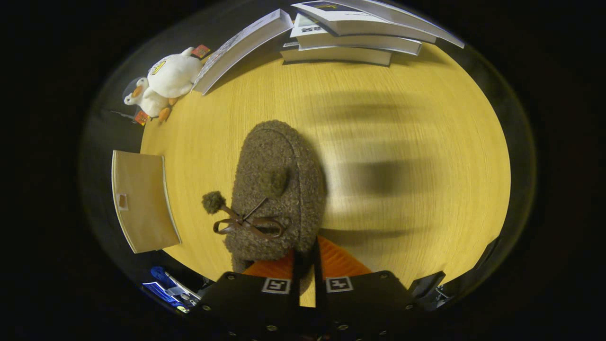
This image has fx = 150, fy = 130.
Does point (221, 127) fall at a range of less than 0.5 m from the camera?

yes

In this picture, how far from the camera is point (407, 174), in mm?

151

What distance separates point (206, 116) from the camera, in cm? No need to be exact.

23

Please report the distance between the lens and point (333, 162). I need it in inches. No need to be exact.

7

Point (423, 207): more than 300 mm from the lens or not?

no

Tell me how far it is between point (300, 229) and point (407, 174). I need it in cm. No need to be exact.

13

